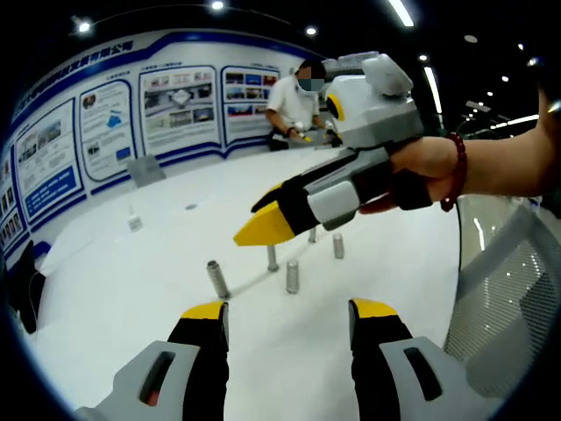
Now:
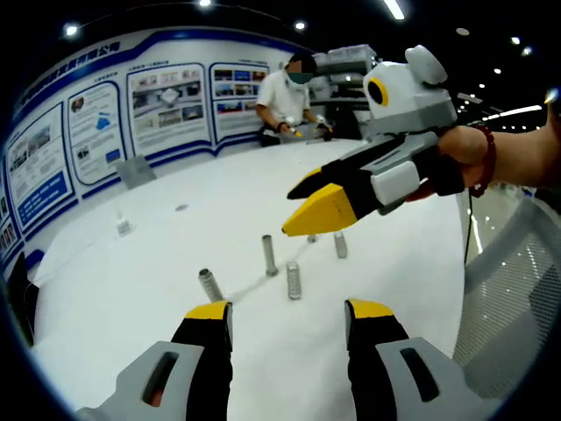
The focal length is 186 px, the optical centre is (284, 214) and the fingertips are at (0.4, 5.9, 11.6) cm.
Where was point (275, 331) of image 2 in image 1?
[273, 321]
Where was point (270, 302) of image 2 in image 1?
[270, 295]
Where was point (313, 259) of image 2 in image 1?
[312, 258]
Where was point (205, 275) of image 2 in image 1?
[213, 266]
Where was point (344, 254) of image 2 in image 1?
[341, 255]
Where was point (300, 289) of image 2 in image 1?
[298, 284]
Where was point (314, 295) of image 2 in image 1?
[311, 290]
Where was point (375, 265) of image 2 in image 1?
[370, 266]
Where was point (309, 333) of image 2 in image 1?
[305, 324]
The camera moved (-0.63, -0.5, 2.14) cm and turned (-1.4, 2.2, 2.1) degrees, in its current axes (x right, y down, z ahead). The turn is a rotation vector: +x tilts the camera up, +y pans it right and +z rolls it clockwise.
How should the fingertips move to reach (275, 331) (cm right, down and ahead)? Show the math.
Same point in image 1: (273, 321)
Lens distortion: too large to triangulate
Estimated depth ≈ 16.2 cm
Right of the camera ≈ -0.9 cm
Down from the camera ≈ 11.8 cm
Offset = (right, down, depth) - fingertips = (-0.9, 11.8, 16.2) - (0.4, 5.9, 11.6) = (-1.3, 5.9, 4.6) cm
Between the fingers? no
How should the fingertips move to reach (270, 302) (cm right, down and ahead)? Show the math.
Same point in image 1: (270, 295)
Lens distortion: too large to triangulate
Estimated depth ≈ 19.6 cm
Right of the camera ≈ -1.7 cm
Down from the camera ≈ 10.0 cm
Offset = (right, down, depth) - fingertips = (-1.7, 10.0, 19.6) - (0.4, 5.9, 11.6) = (-2.1, 4.1, 8.0) cm
Between the fingers? no
